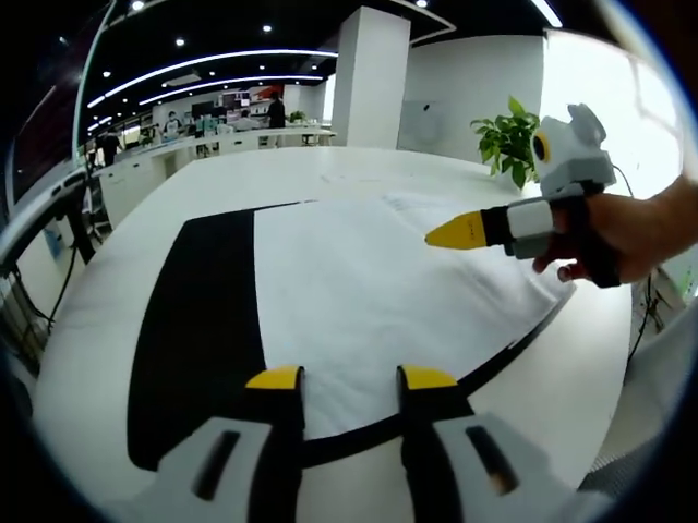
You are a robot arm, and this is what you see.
the surface at (256, 86) camera range (mm)	5017
the surface at (539, 351) z distance from camera (mm)	133
distance the surface at (539, 351) to the surface at (345, 208) (mm)	289
depth to the surface at (520, 157) (mm)	584
